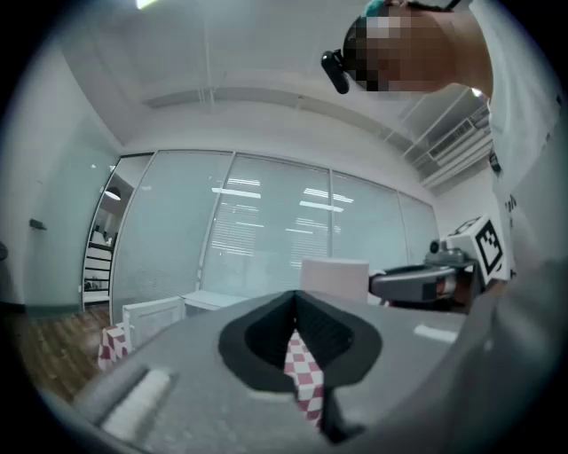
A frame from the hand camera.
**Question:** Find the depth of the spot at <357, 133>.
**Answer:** About 6.3 feet

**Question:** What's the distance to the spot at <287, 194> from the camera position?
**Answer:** About 4.5 feet

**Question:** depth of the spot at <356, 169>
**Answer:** About 5.3 feet

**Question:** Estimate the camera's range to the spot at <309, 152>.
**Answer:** About 5.2 feet

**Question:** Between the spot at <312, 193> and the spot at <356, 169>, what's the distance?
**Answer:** About 2.7 feet

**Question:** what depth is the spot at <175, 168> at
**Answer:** About 4.1 feet

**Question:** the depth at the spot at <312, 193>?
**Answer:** About 4.6 feet

